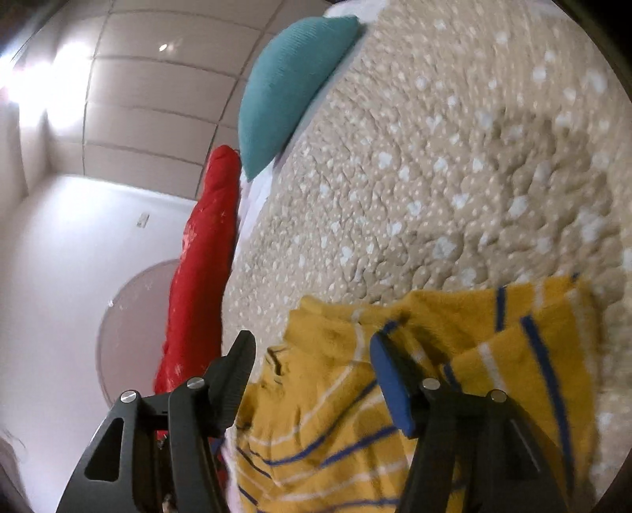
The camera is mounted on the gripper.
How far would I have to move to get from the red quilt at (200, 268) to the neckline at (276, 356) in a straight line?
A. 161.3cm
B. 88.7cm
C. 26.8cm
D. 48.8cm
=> D
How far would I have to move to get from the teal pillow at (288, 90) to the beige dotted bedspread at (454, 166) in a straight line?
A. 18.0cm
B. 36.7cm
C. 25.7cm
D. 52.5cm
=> B
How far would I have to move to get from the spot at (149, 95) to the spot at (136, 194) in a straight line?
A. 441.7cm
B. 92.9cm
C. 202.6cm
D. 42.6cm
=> B
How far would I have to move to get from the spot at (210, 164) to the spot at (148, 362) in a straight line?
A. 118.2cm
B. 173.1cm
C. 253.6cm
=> A
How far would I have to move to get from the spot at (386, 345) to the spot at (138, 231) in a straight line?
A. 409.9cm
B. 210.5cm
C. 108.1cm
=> B
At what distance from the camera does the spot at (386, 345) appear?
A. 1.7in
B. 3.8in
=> B
